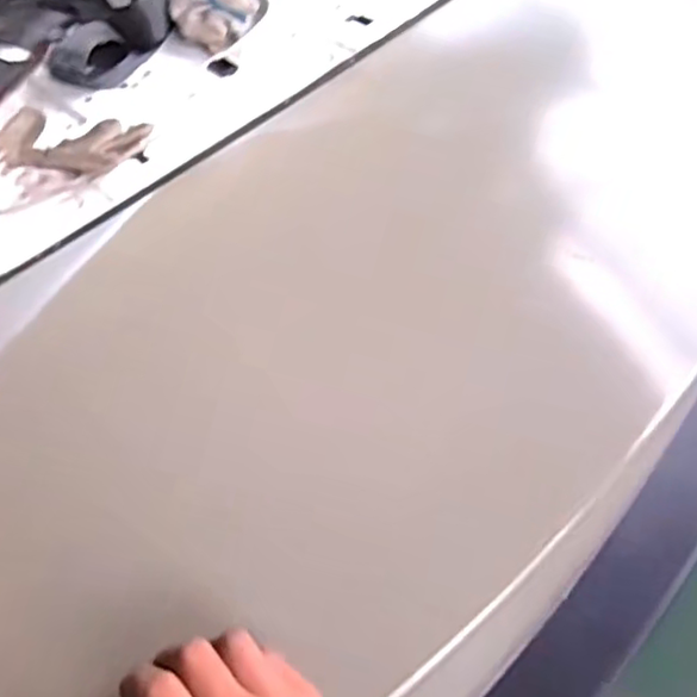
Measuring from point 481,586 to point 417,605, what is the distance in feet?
0.170

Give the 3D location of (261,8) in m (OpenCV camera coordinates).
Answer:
(-0.099, -0.387, 0.797)

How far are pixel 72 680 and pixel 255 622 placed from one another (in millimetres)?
138

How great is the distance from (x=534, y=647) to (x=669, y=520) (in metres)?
0.218

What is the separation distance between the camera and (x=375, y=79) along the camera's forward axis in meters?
0.658

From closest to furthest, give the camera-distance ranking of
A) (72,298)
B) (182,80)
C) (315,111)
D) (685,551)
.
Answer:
(72,298) < (315,111) < (182,80) < (685,551)

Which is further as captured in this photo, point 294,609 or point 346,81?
point 346,81

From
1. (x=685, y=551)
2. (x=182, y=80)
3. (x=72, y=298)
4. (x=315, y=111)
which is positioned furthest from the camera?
(x=685, y=551)

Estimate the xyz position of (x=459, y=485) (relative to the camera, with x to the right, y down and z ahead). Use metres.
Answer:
(0.083, 0.101, 0.569)

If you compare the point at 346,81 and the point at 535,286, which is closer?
the point at 535,286

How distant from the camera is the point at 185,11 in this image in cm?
76.0

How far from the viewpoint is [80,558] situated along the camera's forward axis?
58.1cm

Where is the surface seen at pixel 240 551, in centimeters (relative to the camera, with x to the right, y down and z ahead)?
(-8.7, 16.0, 60.5)

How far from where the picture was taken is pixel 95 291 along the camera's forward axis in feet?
1.880

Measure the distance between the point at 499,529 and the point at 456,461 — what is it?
0.057 metres

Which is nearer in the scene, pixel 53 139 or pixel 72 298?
pixel 72 298

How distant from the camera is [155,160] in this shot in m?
0.650

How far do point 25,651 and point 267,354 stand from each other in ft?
0.913

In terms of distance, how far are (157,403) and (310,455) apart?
0.131 metres

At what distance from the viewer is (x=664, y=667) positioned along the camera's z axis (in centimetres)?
182.8

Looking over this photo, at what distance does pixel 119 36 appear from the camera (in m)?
0.752

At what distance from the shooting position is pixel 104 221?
581 mm

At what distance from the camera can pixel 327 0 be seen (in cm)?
80.2
